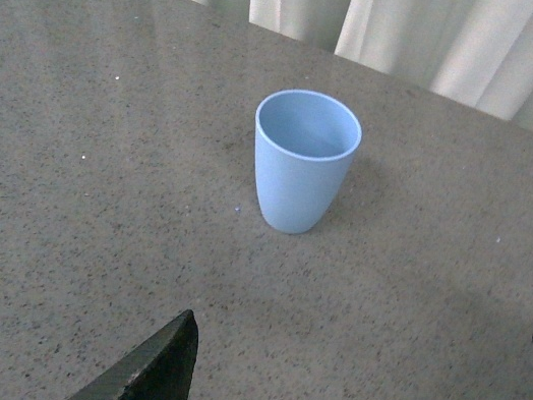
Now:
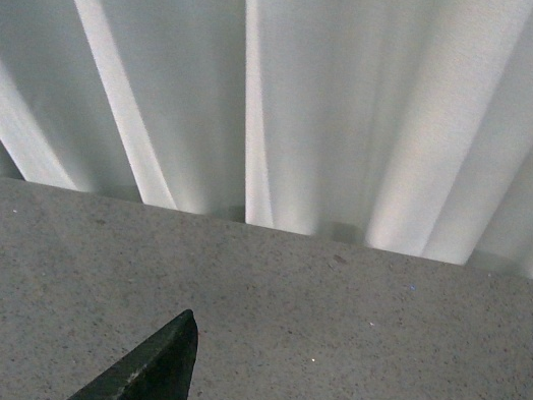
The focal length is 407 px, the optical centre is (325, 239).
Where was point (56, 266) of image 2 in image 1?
[181, 46]
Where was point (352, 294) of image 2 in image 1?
[417, 116]
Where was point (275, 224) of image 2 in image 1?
[361, 56]
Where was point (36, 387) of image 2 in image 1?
[176, 112]
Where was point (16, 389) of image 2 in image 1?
[162, 109]
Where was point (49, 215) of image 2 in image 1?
[171, 13]
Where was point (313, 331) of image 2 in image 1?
[386, 130]
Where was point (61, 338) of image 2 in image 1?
[191, 89]
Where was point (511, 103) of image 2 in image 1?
out of view
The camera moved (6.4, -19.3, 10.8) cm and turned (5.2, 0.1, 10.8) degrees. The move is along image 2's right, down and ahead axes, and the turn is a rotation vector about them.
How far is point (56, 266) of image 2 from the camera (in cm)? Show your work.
Match in image 1: (181, 46)
Lens distortion: small
Corrected for the turn = (181, 46) rotated by (-5.2, -0.1, -10.8) degrees = (156, 118)
Shift in y = 118 - 266 = -148 px
Pixels from centre = 118 - 239 = -121 px
Depth = (focal length * move down - pixels from centre * move ahead) / shift = (407 * (-19.3) - (-121) * 10.8) / (-148) = (-7855.1 - (-1306.8)) / (-148) = -6548.3 / (-148) = 44.2 cm
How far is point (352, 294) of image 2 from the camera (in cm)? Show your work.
Match in image 1: (417, 116)
Lens distortion: small
Corrected for the turn = (417, 116) rotated by (-5.2, -0.1, -10.8) degrees = (393, 141)
Shift in y = 141 - 294 = -153 px
Pixels from centre = 141 - 239 = -98 px
Depth = (focal length * move down - pixels from centre * move ahead) / shift = (407 * (-19.3) - (-98) * 10.8) / (-153) = (-7855.1 - (-1058.4)) / (-153) = -6796.7 / (-153) = 44.4 cm
